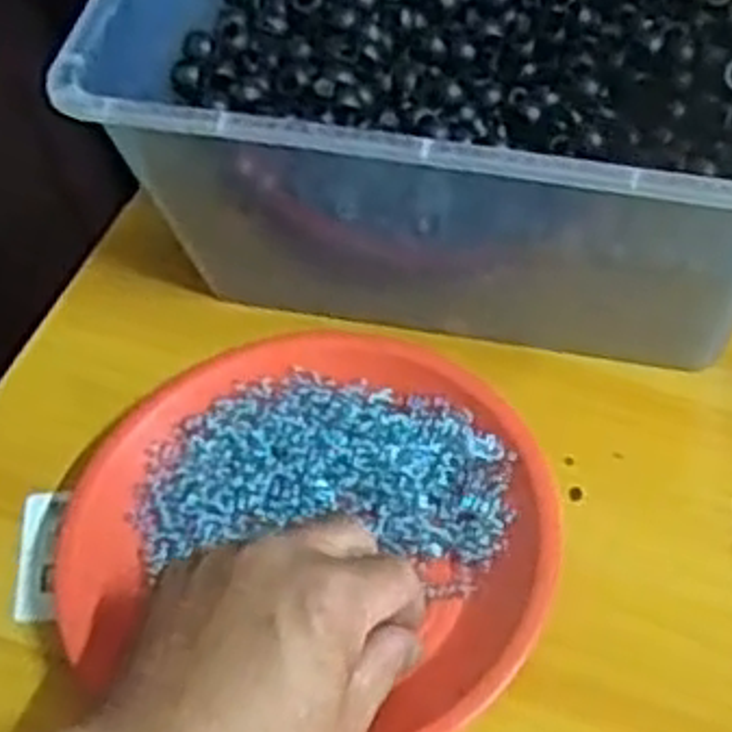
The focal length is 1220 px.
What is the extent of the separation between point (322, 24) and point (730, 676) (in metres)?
0.368

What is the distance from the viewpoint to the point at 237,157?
50.9cm

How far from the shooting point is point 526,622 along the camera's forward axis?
462mm

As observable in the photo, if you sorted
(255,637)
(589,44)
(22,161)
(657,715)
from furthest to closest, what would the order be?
(22,161), (589,44), (657,715), (255,637)

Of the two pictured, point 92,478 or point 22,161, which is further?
point 22,161

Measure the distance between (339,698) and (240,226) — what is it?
0.725 feet

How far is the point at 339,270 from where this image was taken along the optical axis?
0.552 m

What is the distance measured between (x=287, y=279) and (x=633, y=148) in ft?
0.583

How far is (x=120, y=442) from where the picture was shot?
0.531 meters

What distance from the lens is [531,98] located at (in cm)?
60.6

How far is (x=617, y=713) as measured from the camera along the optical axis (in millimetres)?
473

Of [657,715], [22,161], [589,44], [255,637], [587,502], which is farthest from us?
[22,161]

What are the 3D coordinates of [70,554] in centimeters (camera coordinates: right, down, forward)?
(-11.7, 7.6, 50.4)

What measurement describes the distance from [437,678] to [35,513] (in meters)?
0.190

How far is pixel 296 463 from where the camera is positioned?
1.708 feet

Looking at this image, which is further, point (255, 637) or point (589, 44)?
point (589, 44)

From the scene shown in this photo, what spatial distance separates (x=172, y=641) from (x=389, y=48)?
1.094 ft

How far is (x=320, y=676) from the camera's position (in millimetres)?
397

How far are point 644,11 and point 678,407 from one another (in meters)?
0.212

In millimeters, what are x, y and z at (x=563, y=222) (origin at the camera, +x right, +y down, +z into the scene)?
(79, -57, 482)

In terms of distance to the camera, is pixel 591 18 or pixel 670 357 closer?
pixel 670 357

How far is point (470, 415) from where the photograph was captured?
1.709 feet

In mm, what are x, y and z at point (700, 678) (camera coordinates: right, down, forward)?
(133, 125, 469)
